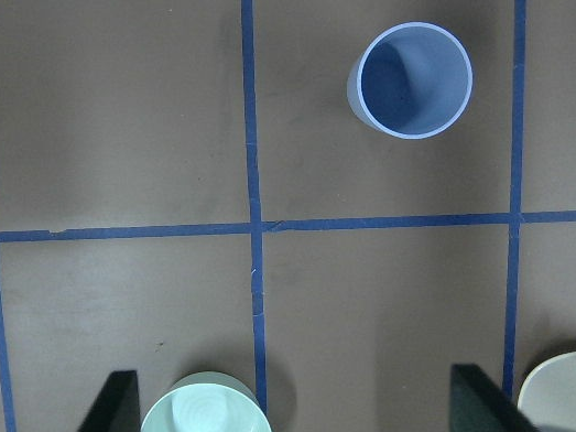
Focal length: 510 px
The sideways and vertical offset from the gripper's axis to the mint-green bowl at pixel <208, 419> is 6 centimetres left and 19 centimetres down.
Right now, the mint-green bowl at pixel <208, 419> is 37 centimetres from the gripper tips.
